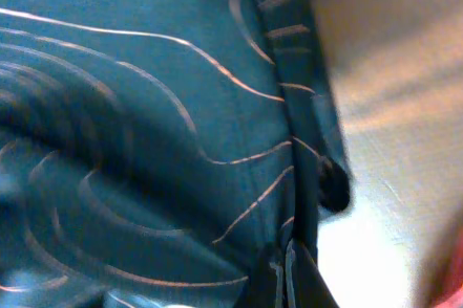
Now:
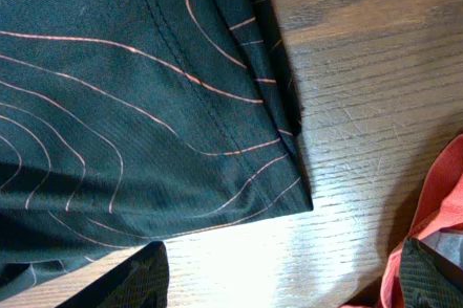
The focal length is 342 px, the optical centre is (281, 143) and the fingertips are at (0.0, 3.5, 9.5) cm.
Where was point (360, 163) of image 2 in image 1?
[399, 229]
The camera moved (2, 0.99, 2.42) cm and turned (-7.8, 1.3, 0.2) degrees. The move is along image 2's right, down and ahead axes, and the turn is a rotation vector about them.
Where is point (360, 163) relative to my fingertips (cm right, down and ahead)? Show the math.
Same point in image 1: (399, 229)
Lens distortion: small
With the camera's turn undone = (399, 229) rotated by (7.8, -1.3, -0.2) degrees = (388, 180)
Parallax in x = 388 - 360 = 28 px
Pixels from centre = 388 - 281 = 107 px
Depth = (focal length · move right - pixels from centre · move ahead) / parallax = (342 · 2 - 107 · 2.42) / 28 = (684 - 258.94) / 28 = 425.06 / 28 = 15.2 cm
Right of the camera = (x - centre x) · depth / focal length = (360 - 281) · 15.2 / 342 = 3.5 cm
Down from the camera = (y - centre y) · depth / focal length = (163 - 143) · 15.2 / 342 = 0.9 cm
From the fingertips = (right, down, depth) - fingertips = (3.5, 0.9, 15.2) - (0.0, 3.5, 9.5) = (3.5, -2.6, 5.7) cm
Would closing now pinch that exact spot? no
